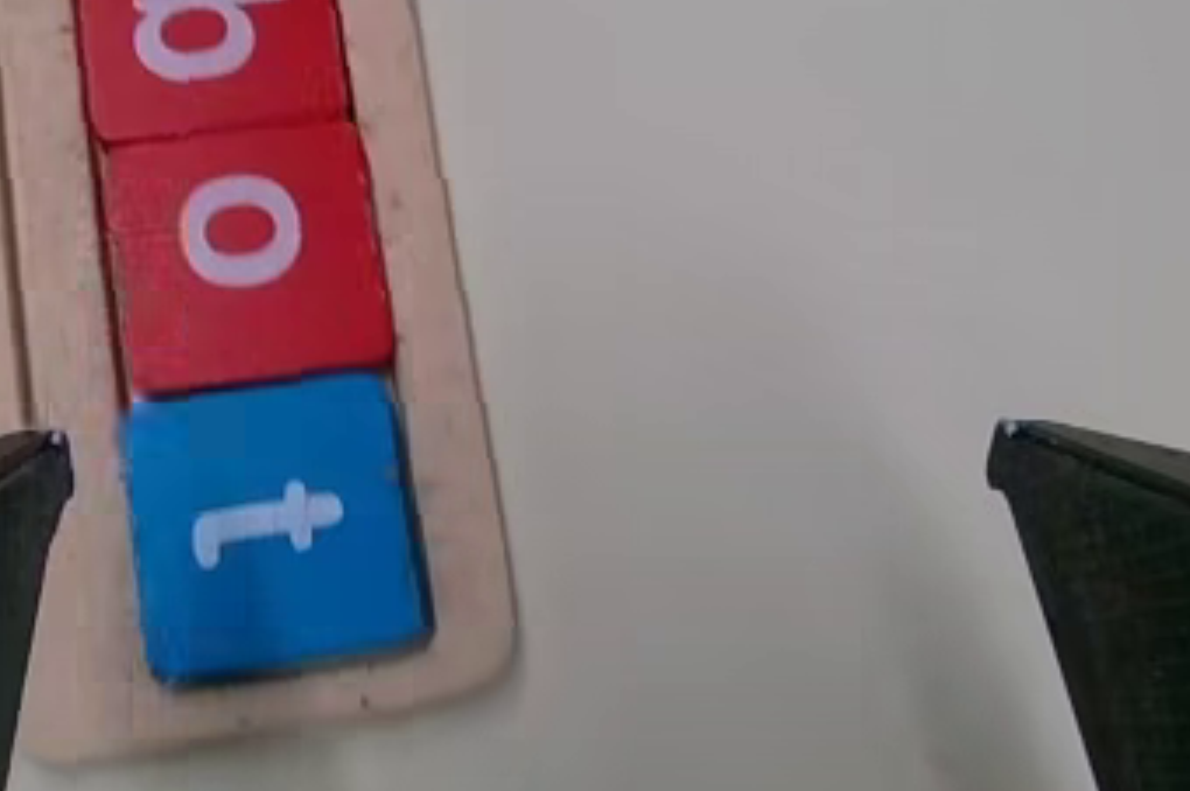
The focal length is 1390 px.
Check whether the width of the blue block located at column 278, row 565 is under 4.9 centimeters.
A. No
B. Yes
B
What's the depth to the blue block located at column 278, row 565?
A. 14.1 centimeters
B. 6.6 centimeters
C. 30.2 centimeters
A
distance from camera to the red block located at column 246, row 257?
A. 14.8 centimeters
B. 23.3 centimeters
A
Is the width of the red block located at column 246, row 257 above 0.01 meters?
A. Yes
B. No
A
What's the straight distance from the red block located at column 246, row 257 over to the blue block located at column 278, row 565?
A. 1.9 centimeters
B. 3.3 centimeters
B
